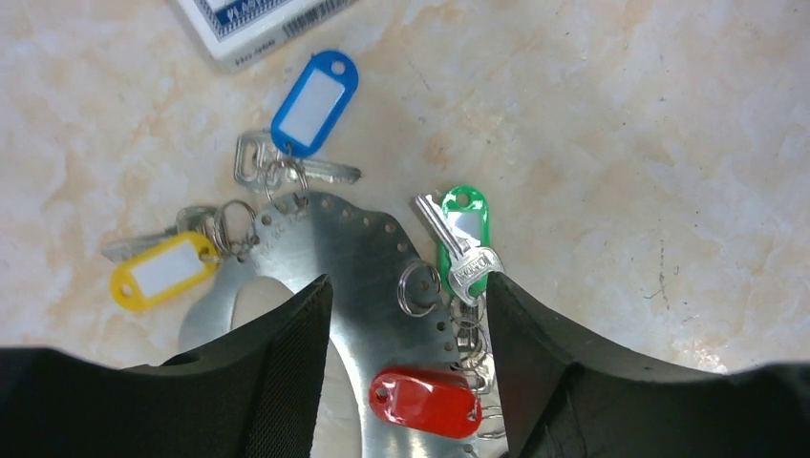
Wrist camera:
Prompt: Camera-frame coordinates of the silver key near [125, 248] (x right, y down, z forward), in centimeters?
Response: (-12.2, 0.8, 17.5)

